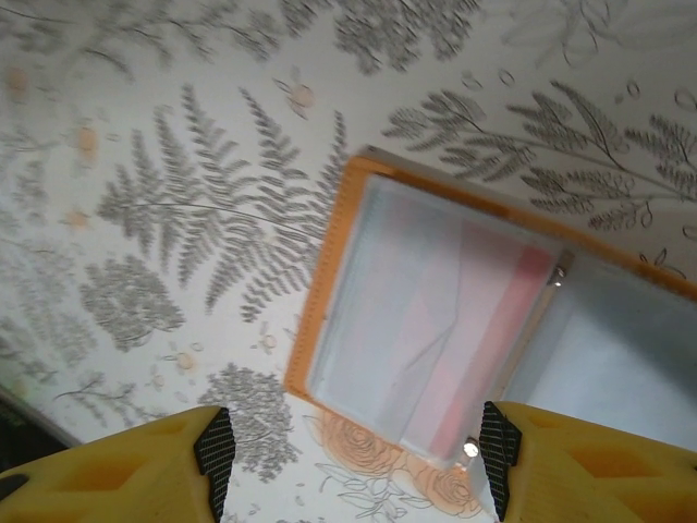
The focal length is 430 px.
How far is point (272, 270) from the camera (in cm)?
18.2
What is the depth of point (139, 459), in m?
0.070
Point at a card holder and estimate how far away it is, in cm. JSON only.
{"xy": [439, 280], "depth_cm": 14.2}
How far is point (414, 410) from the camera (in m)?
0.155
